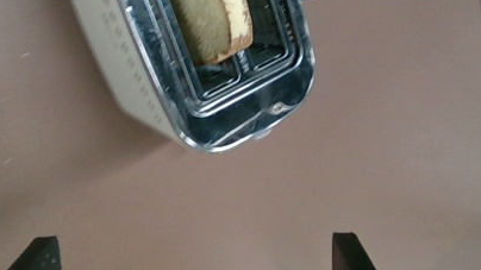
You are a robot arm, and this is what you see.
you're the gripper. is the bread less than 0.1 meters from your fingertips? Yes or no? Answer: No.
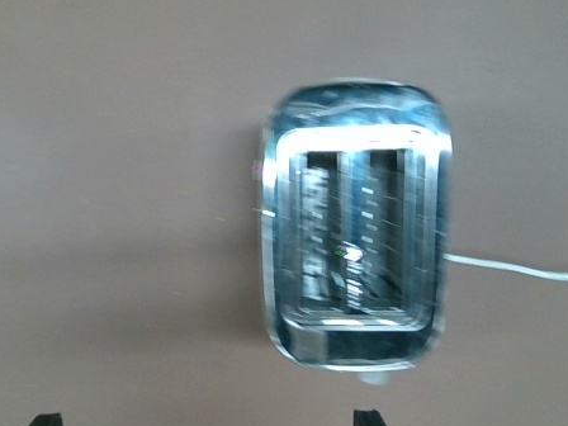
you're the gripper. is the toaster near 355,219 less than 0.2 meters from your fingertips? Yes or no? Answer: No.
